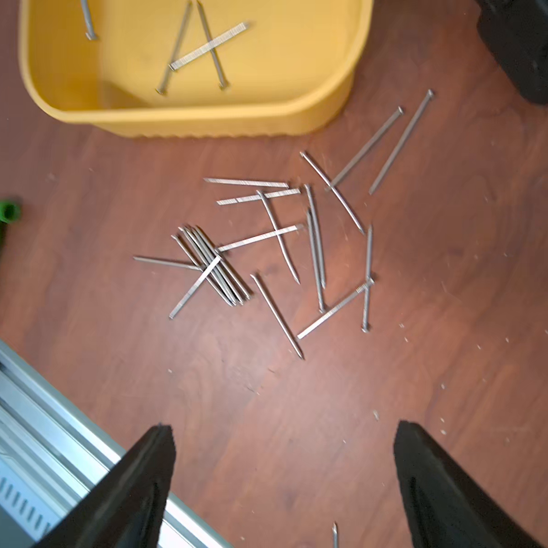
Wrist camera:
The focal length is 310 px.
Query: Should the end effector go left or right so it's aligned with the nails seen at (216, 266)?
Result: left
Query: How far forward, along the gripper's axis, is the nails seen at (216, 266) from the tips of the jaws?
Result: around 16.5 centimeters
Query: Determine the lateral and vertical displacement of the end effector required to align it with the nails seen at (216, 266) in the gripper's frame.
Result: left: 5.9 centimeters / down: 2.4 centimeters
